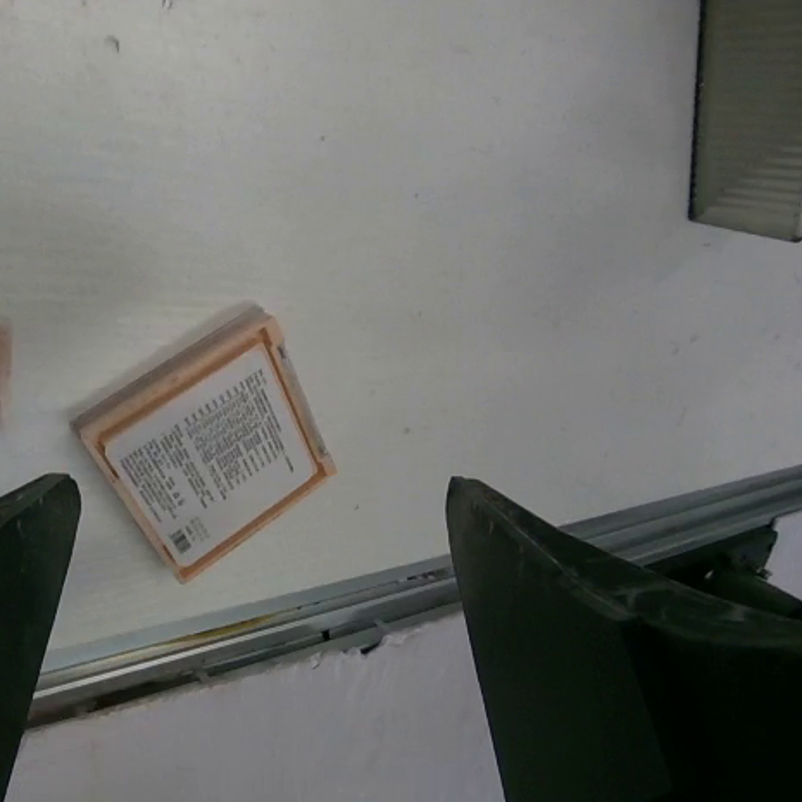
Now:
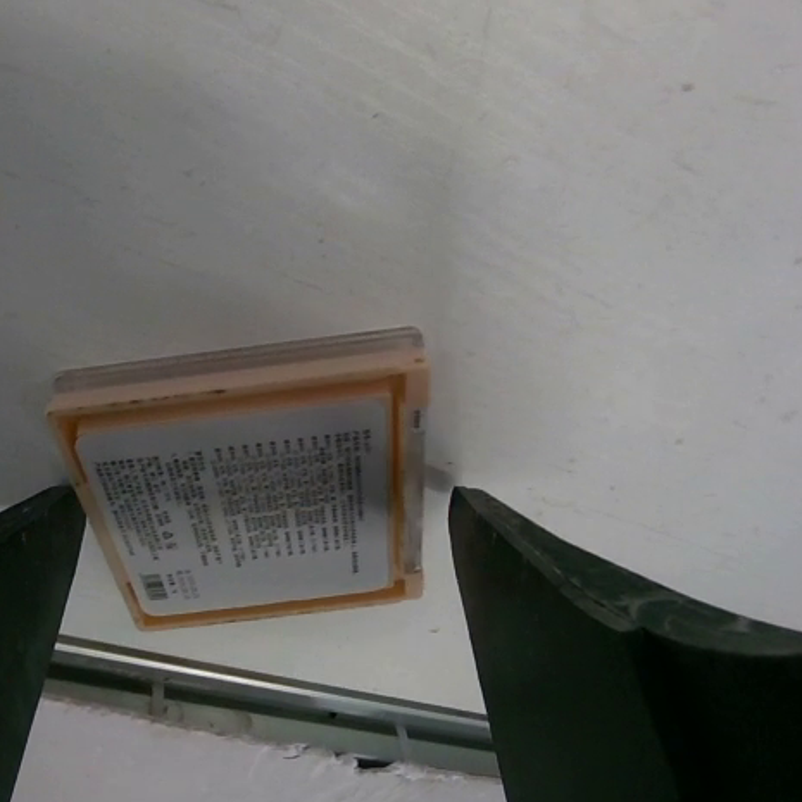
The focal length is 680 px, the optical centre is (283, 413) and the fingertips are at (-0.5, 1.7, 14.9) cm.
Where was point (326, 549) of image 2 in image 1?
[270, 461]
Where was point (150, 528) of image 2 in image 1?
[165, 494]
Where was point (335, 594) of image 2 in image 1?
[288, 493]
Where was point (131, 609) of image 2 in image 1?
[172, 568]
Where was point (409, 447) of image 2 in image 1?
[286, 371]
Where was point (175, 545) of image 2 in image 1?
[183, 501]
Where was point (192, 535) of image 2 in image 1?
[190, 488]
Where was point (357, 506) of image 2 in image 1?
[274, 422]
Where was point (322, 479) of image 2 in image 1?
[249, 412]
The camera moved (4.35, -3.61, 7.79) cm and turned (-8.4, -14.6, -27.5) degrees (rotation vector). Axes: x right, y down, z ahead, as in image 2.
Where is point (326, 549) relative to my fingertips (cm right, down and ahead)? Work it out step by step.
In image 1: (270, 461)
Lens distortion: small
Corrected for the turn = (270, 461) rotated by (8.4, 14.6, 27.5) degrees = (442, 395)
Parallax in y = 395 - 549 = -154 px
Pixels from centre = 395 - 413 = -18 px
Depth = (focal length × move down - pixels from centre × move ahead) / parallax = (680 × (-3.61) - (-18) × 7.79) / (-154) = (-2454.8 - (-140.22)) / (-154) = -2314.58 / (-154) = 15.0 cm
Right of the camera = (x - centre x) × depth / focal length = (326 - 283) × 15.0 / 680 = 0.9 cm
Down from the camera = (y - centre y) × depth / focal length = (549 - 413) × 15.0 / 680 = 3.0 cm
From the fingertips = (right, down, depth) - fingertips = (0.9, 3.0, 15.0) - (-0.5, 1.7, 14.9) = (1.4, 1.3, 0.1) cm
If I closed now, would that point be between the fingertips? yes
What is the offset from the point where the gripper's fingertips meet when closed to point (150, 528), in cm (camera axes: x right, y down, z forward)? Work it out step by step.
In image 1: (165, 494)
Lens distortion: small
Corrected for the turn = (165, 494) rotated by (8.4, 14.6, 27.5) degrees = (333, 375)
Parallax in x = 333 - 150 = 183 px
Pixels from centre = 333 - 283 = 50 px
Depth = (focal length × move right - pixels from centre × move ahead) / parallax = (680 × 4.35 - 50 × 7.79) / 183 = (2958 - 389.5) / 183 = 2568.5 / 183 = 14.0 cm
Right of the camera = (x - centre x) × depth / focal length = (150 - 283) × 14.0 / 680 = -2.7 cm
Down from the camera = (y - centre y) × depth / focal length = (528 - 413) × 14.0 / 680 = 2.4 cm
From the fingertips = (right, down, depth) - fingertips = (-2.7, 2.4, 14.0) - (-0.5, 1.7, 14.9) = (-2.2, 0.7, -0.9) cm
If I closed now, would that point be between the fingertips? maybe
